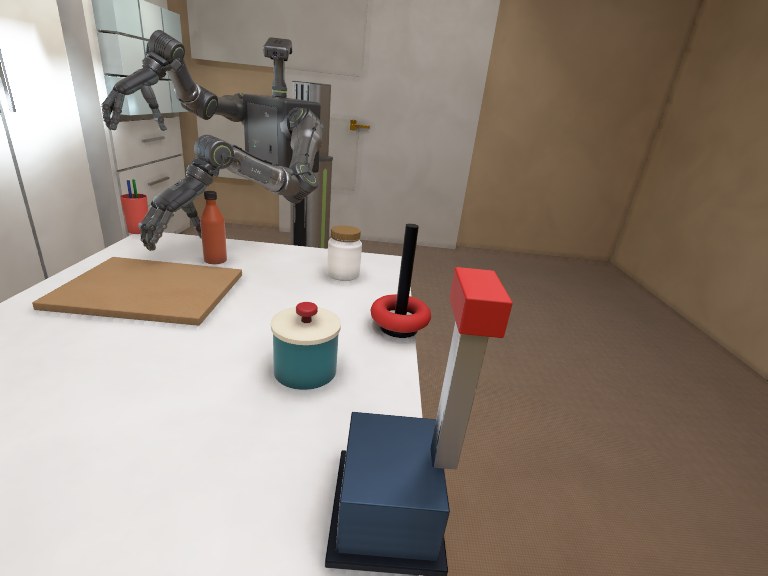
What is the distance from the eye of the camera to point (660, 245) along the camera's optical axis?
328.7 cm

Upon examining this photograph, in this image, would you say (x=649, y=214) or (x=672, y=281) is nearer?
(x=672, y=281)

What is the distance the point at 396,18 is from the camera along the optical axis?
3.10 m

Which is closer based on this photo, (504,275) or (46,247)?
(46,247)

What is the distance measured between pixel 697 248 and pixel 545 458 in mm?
2245

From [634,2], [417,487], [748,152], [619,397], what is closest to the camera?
[417,487]

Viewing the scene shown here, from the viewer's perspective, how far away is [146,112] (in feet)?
8.77

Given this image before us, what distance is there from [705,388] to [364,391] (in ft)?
7.56

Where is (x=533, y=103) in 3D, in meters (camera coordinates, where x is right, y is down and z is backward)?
(1.241, -1.531, -3.409)

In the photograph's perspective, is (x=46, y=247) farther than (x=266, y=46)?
Yes

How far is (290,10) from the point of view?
3.08 m

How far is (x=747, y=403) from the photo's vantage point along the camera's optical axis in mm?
2087

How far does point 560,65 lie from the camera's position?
129.50 inches

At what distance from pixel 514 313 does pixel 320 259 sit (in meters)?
1.89

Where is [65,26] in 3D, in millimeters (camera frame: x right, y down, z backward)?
(-1745, -1433, -2251)

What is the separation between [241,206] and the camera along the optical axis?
382.5 cm

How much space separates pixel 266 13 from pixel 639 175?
11.039 ft

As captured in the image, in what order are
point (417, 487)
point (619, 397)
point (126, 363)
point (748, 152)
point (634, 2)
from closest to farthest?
1. point (417, 487)
2. point (126, 363)
3. point (619, 397)
4. point (748, 152)
5. point (634, 2)

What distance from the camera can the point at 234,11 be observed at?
10.135 feet

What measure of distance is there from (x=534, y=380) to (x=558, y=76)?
2.59 meters

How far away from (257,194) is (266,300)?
3087 millimetres

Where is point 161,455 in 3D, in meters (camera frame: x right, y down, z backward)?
(-0.292, 0.220, -0.539)

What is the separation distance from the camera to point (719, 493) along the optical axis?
154.7 centimetres
